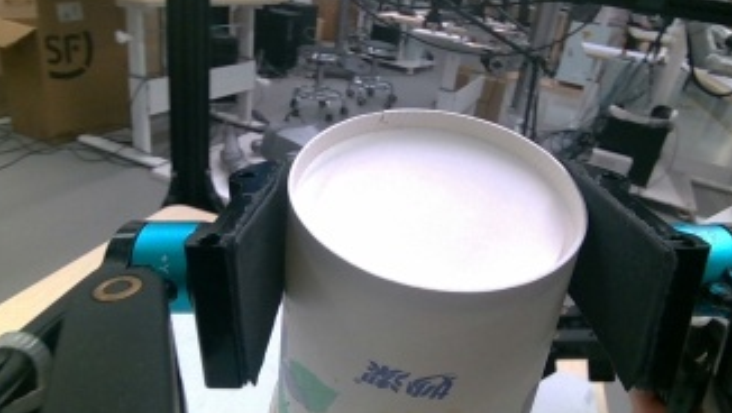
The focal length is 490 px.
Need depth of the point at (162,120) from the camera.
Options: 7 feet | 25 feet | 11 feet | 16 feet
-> 7 feet
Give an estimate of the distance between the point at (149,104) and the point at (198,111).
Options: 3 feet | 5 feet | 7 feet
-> 3 feet
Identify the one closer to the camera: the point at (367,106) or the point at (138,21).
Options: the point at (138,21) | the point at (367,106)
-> the point at (138,21)
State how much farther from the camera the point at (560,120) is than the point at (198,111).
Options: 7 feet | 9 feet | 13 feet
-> 7 feet
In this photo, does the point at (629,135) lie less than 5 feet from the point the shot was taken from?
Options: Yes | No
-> No
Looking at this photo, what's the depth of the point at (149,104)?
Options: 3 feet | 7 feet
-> 7 feet
